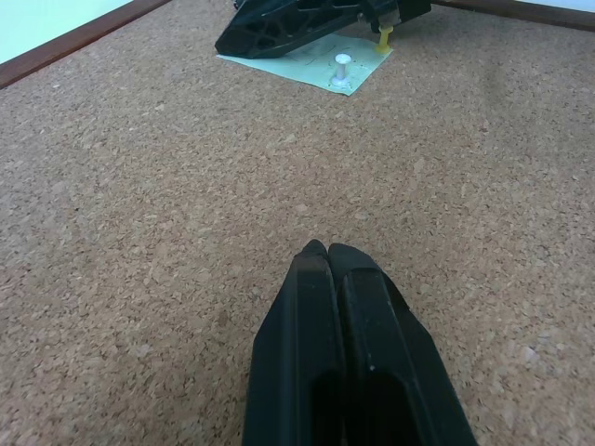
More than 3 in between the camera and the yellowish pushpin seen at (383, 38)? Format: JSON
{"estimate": true}
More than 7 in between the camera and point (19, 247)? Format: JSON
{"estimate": false}
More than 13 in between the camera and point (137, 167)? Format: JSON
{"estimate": false}
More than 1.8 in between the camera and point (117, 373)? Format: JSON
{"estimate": true}
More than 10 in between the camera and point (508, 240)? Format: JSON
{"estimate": false}
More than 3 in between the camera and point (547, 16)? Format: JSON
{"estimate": true}
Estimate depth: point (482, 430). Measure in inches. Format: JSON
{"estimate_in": 3.1}
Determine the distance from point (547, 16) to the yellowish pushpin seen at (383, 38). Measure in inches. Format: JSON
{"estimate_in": 4.0}
